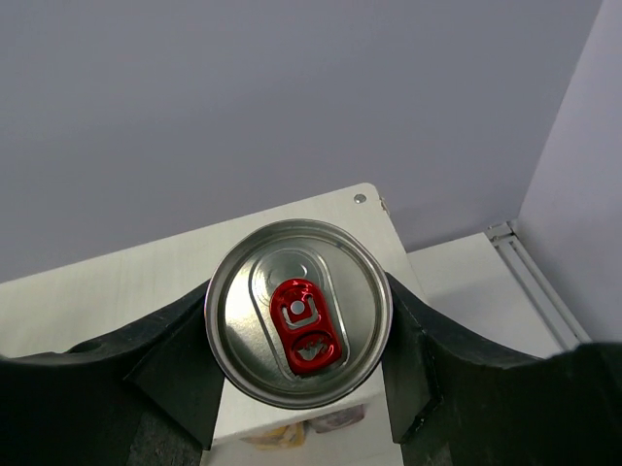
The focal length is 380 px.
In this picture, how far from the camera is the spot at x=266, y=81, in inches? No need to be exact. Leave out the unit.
17
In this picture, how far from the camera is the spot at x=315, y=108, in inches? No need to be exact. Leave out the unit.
18
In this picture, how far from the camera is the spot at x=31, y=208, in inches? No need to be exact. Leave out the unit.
19
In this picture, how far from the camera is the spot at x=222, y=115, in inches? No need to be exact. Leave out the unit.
17
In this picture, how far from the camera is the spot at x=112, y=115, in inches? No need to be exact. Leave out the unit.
16
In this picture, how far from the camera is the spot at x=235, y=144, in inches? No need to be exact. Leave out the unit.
19
